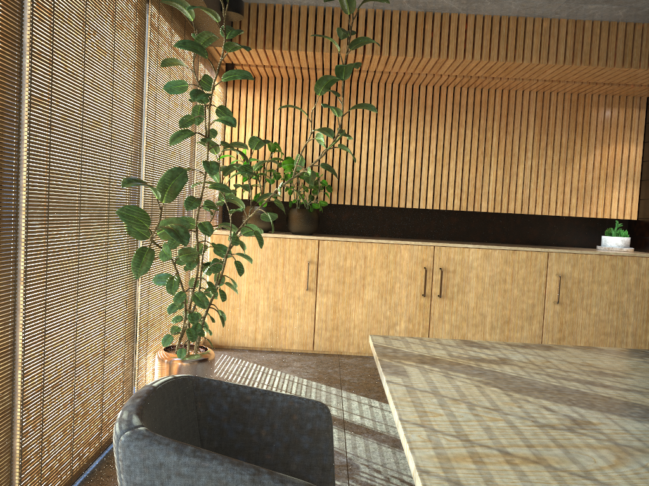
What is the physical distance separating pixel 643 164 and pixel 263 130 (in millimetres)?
4427

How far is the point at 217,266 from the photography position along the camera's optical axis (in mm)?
4264

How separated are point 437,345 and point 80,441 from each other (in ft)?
6.45

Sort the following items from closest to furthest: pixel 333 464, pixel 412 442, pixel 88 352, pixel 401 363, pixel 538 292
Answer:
pixel 412 442 < pixel 333 464 < pixel 401 363 < pixel 88 352 < pixel 538 292

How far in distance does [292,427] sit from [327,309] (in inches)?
158

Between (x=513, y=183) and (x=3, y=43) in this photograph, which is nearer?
(x=3, y=43)

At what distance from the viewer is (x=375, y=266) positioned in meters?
6.02

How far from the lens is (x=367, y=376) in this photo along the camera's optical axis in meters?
5.31

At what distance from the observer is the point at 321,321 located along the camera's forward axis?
6.06 metres

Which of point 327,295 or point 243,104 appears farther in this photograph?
point 243,104

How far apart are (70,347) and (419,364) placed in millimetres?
1755

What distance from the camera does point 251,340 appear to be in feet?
19.9

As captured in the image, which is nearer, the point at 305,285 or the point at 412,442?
the point at 412,442

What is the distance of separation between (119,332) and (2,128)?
1.70 metres

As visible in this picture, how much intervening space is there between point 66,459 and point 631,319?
5.61 m

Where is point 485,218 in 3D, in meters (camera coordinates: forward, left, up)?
(6.79, -1.95, 0.30)

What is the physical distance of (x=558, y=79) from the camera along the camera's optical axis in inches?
233

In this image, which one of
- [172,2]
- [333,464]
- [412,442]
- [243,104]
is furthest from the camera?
[243,104]

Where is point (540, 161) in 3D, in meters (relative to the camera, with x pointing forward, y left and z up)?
(6.56, -2.52, 0.95)

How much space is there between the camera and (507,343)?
9.09ft

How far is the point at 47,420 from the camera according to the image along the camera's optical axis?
8.61 ft

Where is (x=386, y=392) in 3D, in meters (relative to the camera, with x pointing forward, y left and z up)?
(1.98, -0.22, -0.53)

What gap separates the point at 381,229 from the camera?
6.81 m
